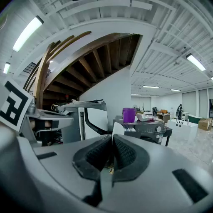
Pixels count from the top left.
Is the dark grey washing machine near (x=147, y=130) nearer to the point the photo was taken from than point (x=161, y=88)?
yes
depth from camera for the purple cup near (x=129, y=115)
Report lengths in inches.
about 26.8 in
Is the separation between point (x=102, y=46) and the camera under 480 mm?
no
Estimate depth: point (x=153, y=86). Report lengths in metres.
about 3.295 m
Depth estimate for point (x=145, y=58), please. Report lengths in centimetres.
about 149.9 cm
